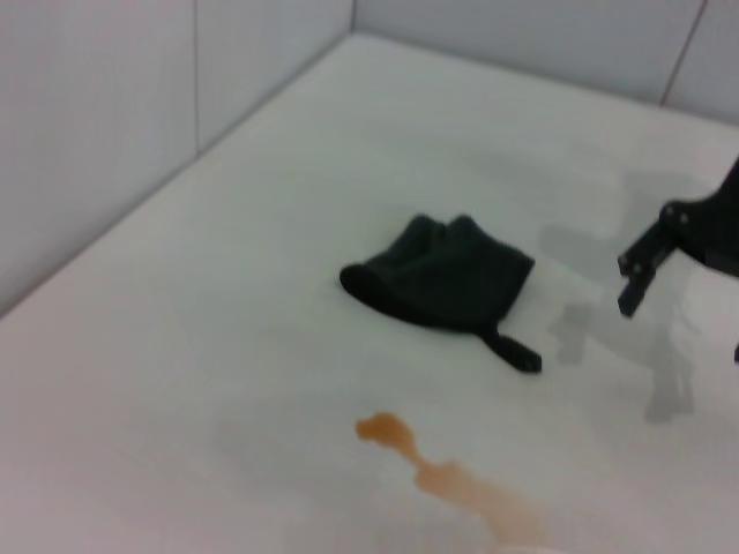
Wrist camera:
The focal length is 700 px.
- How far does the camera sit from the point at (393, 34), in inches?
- Around 35.1 in.
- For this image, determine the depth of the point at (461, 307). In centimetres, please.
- 48.8 cm.
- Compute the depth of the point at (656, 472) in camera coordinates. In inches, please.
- Depth: 16.3 in.
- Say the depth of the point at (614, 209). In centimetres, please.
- It's 64.0 cm away.
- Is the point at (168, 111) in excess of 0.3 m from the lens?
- Yep.
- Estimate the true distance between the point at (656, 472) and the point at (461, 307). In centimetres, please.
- Around 15.7 cm.
